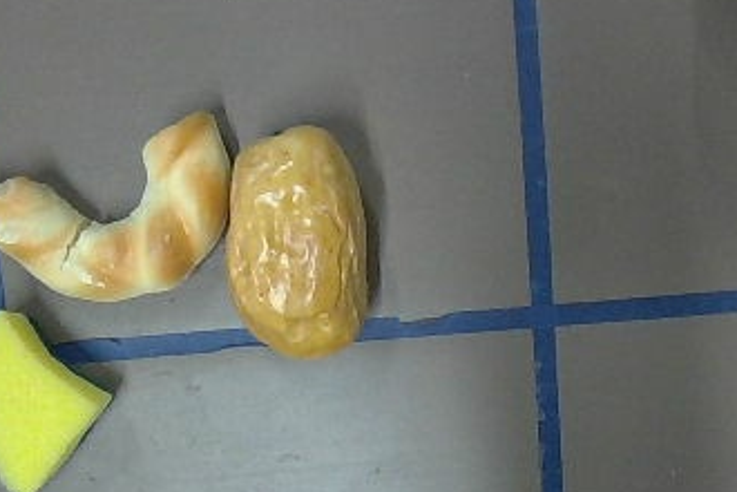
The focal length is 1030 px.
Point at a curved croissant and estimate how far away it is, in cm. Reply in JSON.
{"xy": [146, 251], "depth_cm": 41.4}
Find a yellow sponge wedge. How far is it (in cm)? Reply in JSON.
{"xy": [30, 408], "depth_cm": 42.5}
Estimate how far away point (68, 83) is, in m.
0.431
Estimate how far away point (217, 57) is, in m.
0.430
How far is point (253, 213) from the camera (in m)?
0.392
